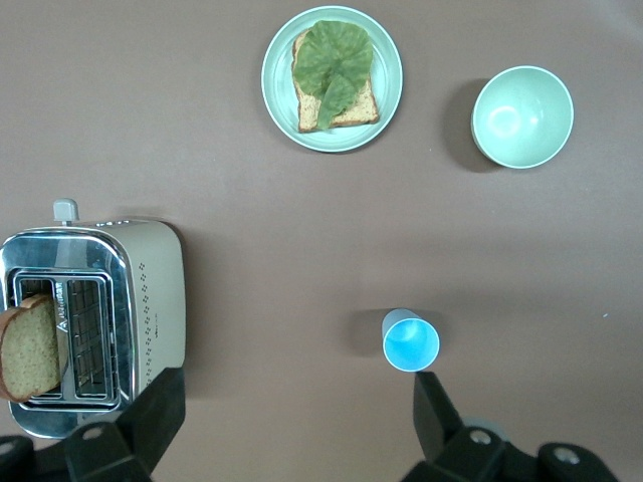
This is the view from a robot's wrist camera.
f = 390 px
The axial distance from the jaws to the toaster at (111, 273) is 27 cm.
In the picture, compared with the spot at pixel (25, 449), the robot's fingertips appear higher.
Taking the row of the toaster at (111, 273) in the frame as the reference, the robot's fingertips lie below it.
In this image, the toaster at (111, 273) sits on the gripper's left.
